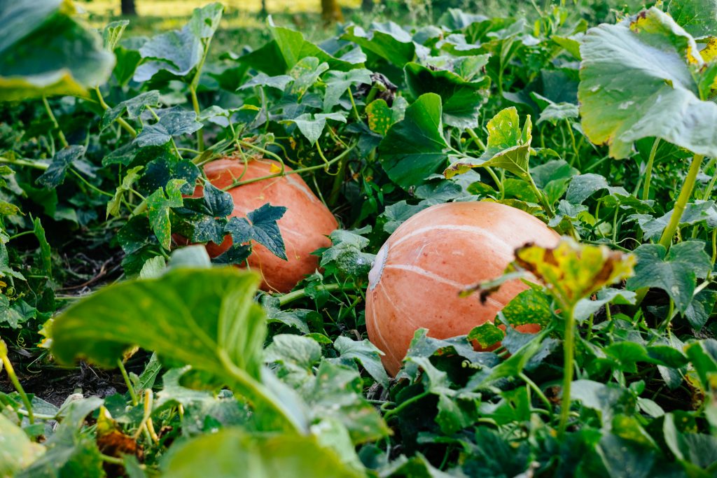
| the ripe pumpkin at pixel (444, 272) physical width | 0.36 metres. |
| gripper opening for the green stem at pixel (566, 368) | 0.01 metres. |
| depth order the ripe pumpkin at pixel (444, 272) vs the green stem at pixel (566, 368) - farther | The ripe pumpkin. |
